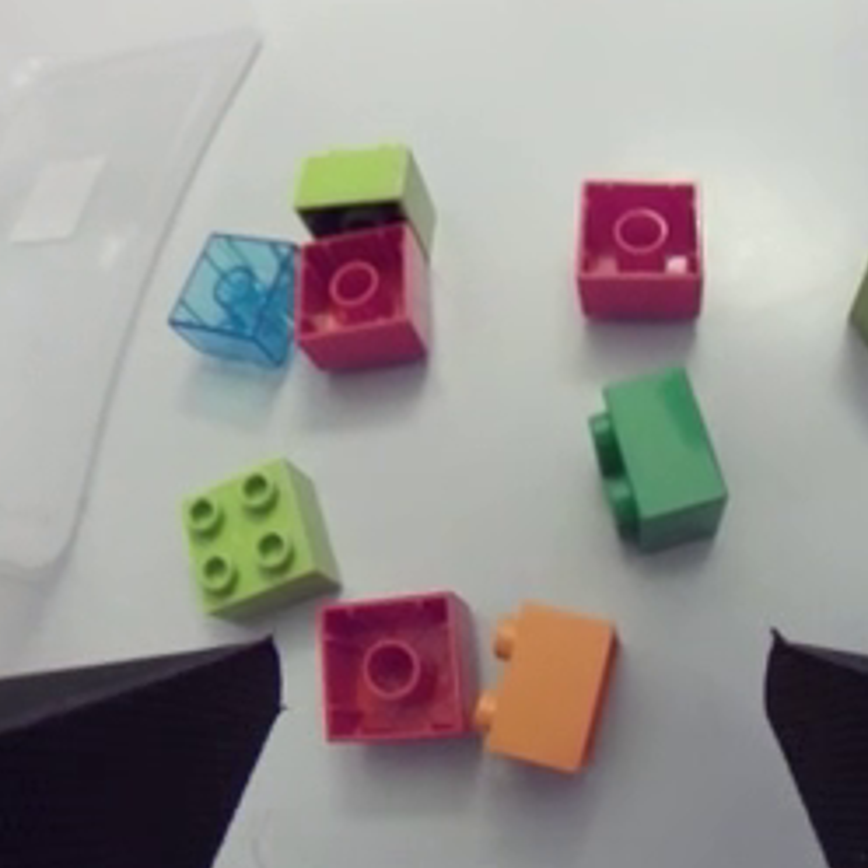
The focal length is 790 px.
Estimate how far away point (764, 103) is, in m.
0.23
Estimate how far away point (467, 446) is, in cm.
20.7
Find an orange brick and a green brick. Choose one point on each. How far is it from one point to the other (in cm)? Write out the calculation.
Orange brick: at (533, 712), depth ≈ 15.2 cm
Green brick: at (253, 526), depth ≈ 18.7 cm
Difference in the image plane ≈ 7.6 cm
Depth difference = 18.7 − 15.2 = 3.5 cm
Straight-line distance = √(difference in the image plane² + depth difference²) = √(7.6² + 3.5²) = 8.4 cm
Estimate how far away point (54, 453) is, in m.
0.23
